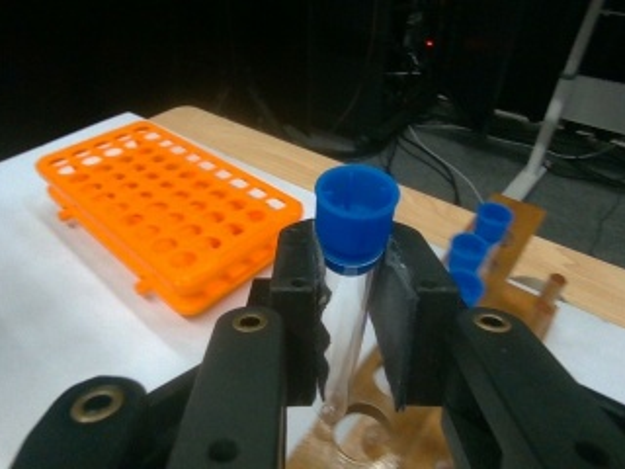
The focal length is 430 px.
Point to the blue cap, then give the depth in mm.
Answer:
(356, 217), 67 mm

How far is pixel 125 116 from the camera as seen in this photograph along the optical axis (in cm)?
58.2

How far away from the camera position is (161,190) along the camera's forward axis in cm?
35.7

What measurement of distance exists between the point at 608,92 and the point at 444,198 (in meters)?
0.593

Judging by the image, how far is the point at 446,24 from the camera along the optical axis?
185.3 centimetres

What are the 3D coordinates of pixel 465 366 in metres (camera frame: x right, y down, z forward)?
(0.022, 0.019, 0.062)

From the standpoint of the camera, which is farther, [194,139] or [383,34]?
[383,34]

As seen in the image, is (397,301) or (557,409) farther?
(397,301)

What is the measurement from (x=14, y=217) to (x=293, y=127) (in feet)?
4.460

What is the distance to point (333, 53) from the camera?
1478mm

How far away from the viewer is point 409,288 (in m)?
0.072

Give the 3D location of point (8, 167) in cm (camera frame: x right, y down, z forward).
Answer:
(-34.9, -7.8, 47.7)

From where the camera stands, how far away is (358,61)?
4.819ft

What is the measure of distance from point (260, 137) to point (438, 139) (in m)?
1.464

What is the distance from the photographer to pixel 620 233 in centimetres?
138.7

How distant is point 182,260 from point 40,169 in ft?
0.653

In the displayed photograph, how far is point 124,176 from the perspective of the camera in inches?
14.77

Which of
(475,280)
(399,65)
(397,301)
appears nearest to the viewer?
(397,301)
